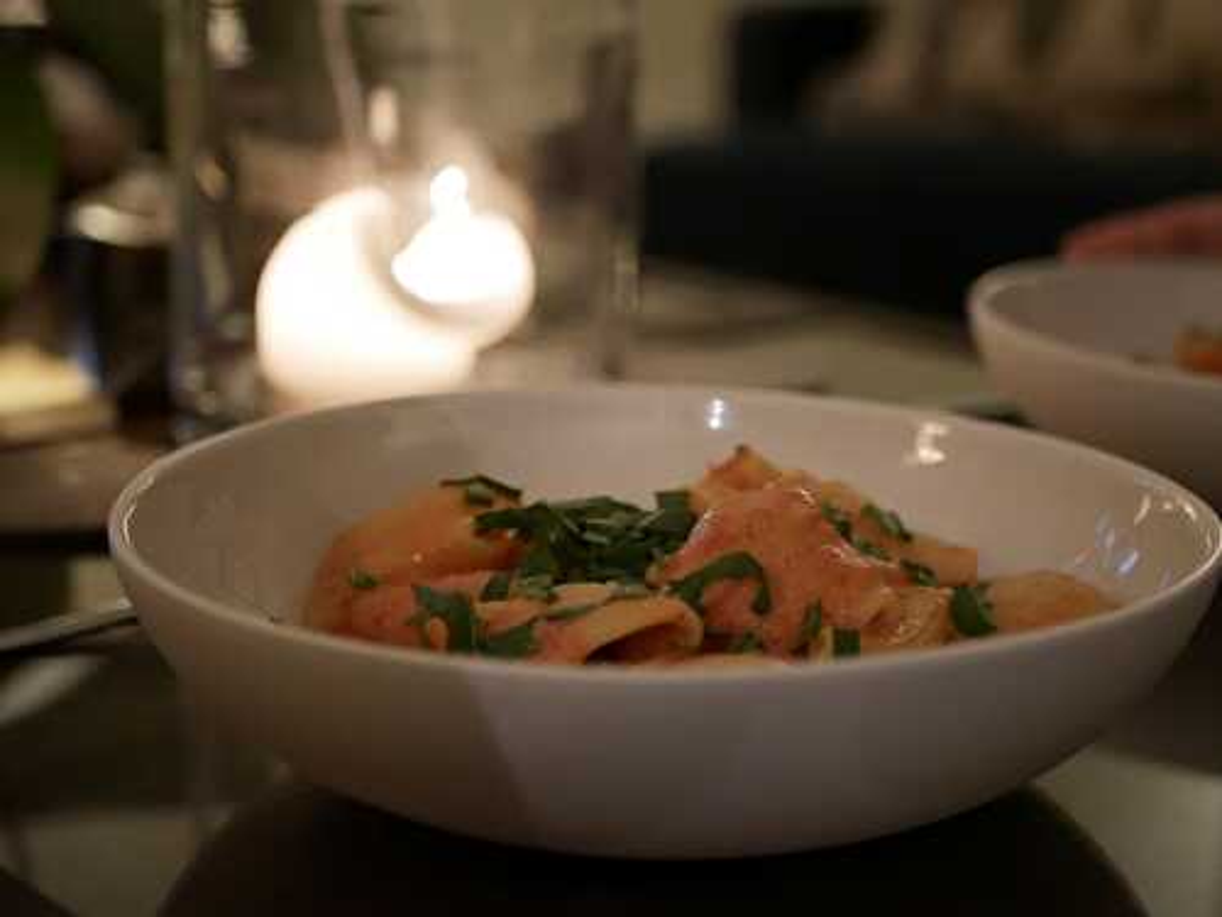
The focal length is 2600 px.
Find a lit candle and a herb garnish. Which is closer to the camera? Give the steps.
Lit candle: pixel (380, 319), depth ≈ 70.6 cm
Herb garnish: pixel (595, 536), depth ≈ 50.0 cm
Compare the depths: 50.0 < 70.6
Answer: herb garnish
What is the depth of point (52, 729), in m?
0.482
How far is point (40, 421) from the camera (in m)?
0.715
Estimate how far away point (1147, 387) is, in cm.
56.4
